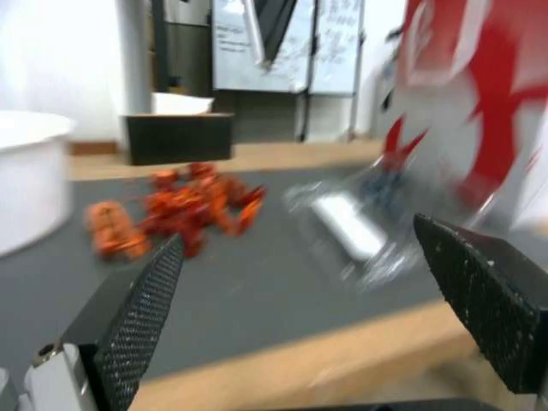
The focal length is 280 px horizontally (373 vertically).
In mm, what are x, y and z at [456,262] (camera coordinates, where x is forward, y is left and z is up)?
(93, -62, -14)

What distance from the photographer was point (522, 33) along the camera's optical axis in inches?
14.63

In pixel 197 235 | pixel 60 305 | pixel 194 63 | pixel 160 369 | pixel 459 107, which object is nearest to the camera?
pixel 160 369

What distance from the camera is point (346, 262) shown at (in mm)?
303

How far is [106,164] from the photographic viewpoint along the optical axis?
587 mm

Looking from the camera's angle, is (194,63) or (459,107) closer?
(459,107)

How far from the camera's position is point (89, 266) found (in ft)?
0.924

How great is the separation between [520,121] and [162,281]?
0.491 m

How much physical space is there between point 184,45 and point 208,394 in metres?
2.717

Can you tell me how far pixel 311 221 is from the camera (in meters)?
0.382

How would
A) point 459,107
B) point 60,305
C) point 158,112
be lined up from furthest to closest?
point 158,112, point 459,107, point 60,305

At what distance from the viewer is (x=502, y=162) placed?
40.6 centimetres

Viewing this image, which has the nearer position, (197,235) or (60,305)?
(60,305)

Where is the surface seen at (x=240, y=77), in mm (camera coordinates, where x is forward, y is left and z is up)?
(2467, 280, 876)

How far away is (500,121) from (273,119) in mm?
2669

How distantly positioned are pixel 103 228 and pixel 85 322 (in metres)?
0.280

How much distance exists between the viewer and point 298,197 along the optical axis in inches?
17.85

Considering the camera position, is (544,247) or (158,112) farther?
(158,112)

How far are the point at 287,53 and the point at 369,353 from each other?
260.7 centimetres

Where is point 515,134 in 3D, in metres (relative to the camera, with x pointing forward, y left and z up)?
(0.389, -0.347, 0.080)

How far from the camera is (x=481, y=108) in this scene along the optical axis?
424mm

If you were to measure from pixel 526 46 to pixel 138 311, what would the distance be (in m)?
0.513

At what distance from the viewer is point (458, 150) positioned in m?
0.464
